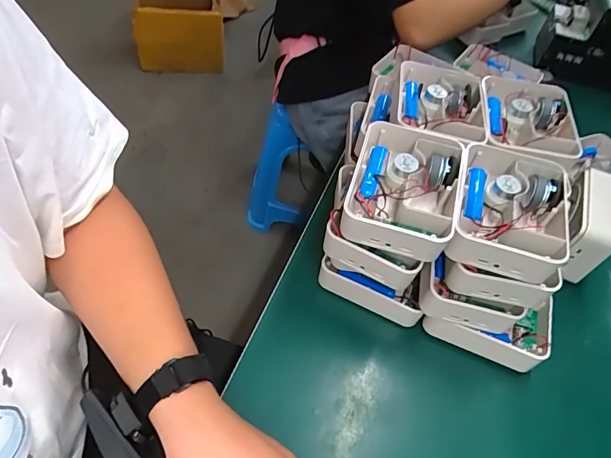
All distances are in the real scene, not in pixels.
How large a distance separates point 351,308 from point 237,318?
118.6 cm

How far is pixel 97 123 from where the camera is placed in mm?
397

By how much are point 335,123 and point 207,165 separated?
0.795 meters

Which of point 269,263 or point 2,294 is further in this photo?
point 269,263

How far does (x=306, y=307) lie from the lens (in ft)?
1.761

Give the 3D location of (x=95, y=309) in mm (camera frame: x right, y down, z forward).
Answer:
(-191, 73, 393)

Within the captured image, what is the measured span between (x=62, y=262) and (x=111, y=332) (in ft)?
0.266

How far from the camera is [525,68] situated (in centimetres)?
72.5

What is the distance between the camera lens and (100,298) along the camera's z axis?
38.7 centimetres

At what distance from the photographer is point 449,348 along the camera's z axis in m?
0.493

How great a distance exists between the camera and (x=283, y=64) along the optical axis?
0.989 meters

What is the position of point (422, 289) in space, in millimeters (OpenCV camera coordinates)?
(121, 63, 448)

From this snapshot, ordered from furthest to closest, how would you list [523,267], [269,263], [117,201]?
[269,263], [117,201], [523,267]

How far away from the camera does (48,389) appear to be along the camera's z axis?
37.8 cm

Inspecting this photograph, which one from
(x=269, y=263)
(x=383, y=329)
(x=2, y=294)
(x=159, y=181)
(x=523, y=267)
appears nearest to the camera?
(x=2, y=294)

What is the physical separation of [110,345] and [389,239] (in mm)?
268

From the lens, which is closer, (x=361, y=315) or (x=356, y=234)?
(x=356, y=234)

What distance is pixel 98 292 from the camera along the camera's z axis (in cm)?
38.8

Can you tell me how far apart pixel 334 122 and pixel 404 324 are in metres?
0.606

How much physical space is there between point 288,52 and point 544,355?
786 millimetres

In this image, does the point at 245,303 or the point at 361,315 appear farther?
the point at 245,303

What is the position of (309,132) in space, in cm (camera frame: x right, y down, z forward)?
(1.1, -23.1, 103.2)

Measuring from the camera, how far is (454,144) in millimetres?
430
